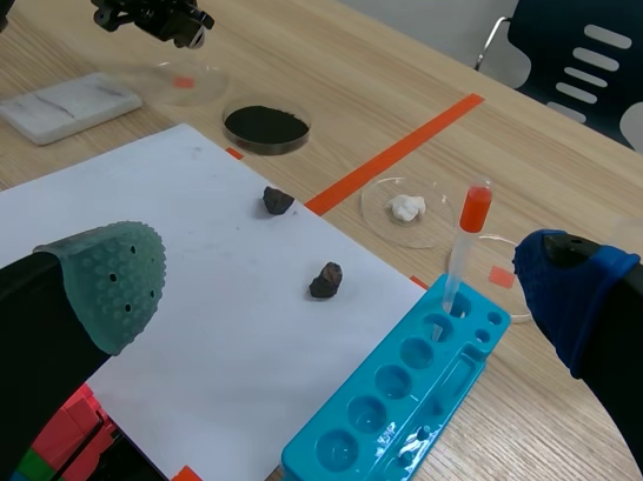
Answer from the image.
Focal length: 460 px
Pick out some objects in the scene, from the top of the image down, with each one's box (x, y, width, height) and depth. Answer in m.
clear petri dish: [102, 61, 128, 45], 0.509 m
clear petri dish: [223, 94, 89, 61], 0.475 m
black powder: [225, 106, 85, 39], 0.475 m
clear petri dish: [360, 176, 96, 73], 0.428 m
dark rock: [263, 187, 31, 28], 0.392 m
white powder chunk: [387, 194, 39, 28], 0.420 m
clear petri dish: [464, 233, 67, 90], 0.405 m
dark rock: [309, 262, 34, 37], 0.342 m

